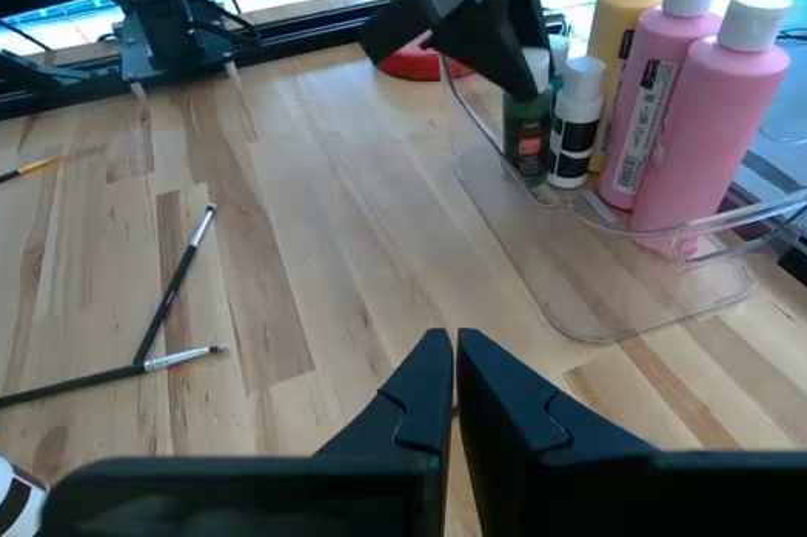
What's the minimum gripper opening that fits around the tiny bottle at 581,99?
Roughly 1.3 in.
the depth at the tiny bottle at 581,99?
Roughly 14.1 in.
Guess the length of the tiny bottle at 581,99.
Roughly 4.0 in.
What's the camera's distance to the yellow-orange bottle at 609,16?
Roughly 13.4 in.
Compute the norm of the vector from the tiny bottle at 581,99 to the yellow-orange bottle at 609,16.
Roughly 2.2 in.
